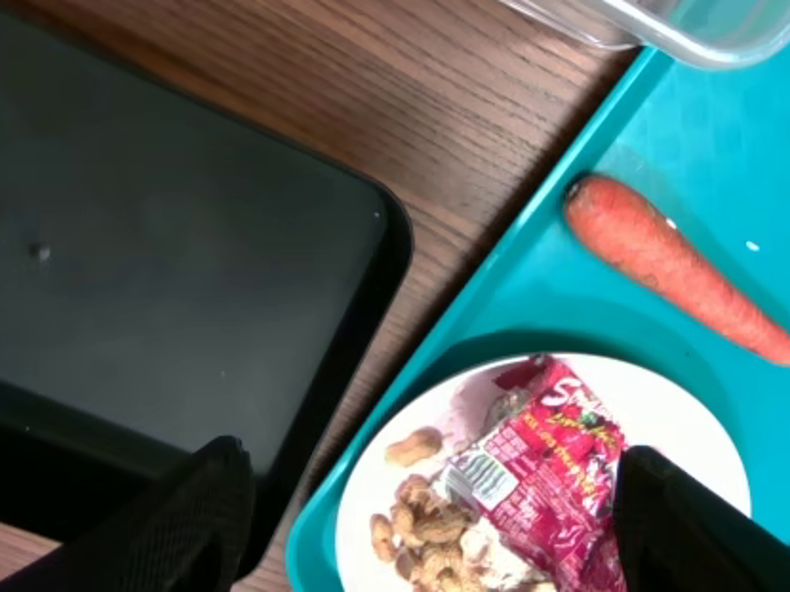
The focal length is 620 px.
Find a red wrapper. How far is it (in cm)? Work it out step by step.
Pixel: (537, 469)
Endpoints: (514, 550), (621, 434)
Size in pixels = sqrt((621 - 514)^2 + (550 - 434)^2) = 158 px
True size: about 6.8 cm
Distance from the camera = focal length * true size / size in pixels = 620 * 6.8 / 158 = 26.7 cm
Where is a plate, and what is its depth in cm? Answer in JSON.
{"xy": [665, 421], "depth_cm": 26.8}
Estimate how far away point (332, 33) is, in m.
0.236
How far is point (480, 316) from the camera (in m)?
0.267
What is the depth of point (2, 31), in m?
0.228
